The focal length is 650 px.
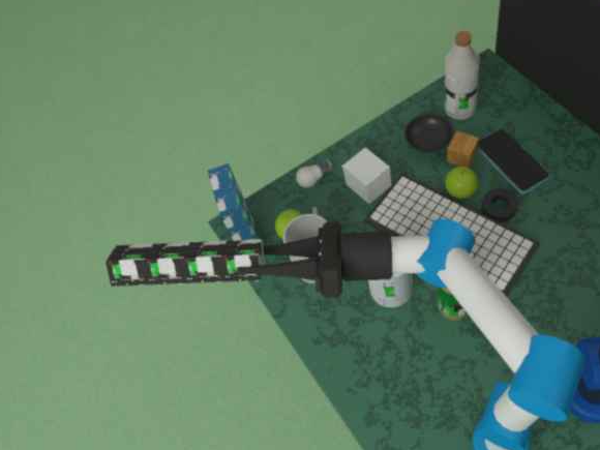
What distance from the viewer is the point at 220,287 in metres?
2.053

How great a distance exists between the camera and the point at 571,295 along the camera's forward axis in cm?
111.7

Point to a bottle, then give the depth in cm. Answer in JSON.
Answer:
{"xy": [461, 78], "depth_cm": 125.1}

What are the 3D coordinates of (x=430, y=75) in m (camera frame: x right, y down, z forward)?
(0.478, -0.549, 2.354)

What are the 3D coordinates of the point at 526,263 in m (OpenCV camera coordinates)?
(0.403, 0.069, 1.149)

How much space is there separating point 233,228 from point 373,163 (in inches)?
11.71

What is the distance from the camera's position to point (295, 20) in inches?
103.52

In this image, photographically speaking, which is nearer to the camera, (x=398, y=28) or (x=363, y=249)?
(x=363, y=249)

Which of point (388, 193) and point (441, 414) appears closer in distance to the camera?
point (441, 414)

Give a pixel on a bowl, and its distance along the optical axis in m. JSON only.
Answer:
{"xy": [428, 132], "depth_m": 1.347}

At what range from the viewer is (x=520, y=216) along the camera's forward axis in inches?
47.75

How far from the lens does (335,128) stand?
2.300 metres

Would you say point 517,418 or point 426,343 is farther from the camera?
point 426,343

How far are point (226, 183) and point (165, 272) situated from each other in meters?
0.322

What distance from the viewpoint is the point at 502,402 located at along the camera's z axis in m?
0.809

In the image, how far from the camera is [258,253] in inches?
33.82

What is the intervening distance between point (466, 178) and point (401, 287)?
0.861ft

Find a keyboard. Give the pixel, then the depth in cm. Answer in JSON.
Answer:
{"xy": [428, 204], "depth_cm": 124.3}

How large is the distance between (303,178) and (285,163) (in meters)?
0.966

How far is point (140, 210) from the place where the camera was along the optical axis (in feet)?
7.422

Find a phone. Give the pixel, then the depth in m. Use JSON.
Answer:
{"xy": [513, 161], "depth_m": 1.269}
